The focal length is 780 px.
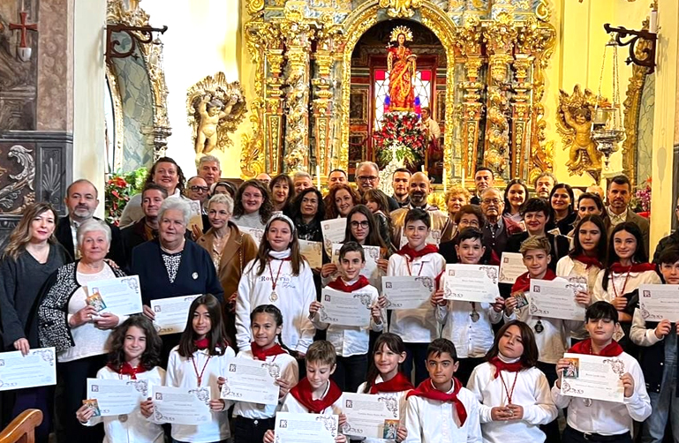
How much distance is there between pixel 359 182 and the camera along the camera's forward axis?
7.45 m

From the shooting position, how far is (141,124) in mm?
11190

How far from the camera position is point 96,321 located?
5.05 m

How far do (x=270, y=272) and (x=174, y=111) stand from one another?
7.53m

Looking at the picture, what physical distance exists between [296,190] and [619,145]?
6.50 m

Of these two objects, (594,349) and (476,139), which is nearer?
(594,349)

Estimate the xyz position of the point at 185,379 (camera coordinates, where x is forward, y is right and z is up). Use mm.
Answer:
(4930, -964, -991)

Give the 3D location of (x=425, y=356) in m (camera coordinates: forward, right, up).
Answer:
(5.51, 0.61, -0.97)

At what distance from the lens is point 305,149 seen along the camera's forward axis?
14.9 meters

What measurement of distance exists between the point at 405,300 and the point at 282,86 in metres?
10.3

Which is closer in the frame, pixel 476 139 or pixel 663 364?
pixel 663 364

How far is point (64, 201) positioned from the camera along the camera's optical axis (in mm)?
6989

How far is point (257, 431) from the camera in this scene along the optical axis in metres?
4.80

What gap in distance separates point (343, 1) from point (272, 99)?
2.35m

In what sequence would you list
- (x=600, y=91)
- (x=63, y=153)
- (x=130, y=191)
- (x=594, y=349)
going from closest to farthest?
(x=594, y=349) → (x=63, y=153) → (x=130, y=191) → (x=600, y=91)

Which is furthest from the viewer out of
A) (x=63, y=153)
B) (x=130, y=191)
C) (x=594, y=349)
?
(x=130, y=191)

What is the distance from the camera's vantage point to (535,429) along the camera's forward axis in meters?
4.71

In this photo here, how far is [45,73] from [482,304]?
4297 mm

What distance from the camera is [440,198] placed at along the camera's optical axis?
14.5 meters

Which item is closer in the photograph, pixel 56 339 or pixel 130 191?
pixel 56 339

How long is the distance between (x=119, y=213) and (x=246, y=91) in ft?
21.1

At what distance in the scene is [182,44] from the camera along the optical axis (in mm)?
12800

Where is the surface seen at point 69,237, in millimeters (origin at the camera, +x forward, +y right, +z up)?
(5772, -1962, -120)
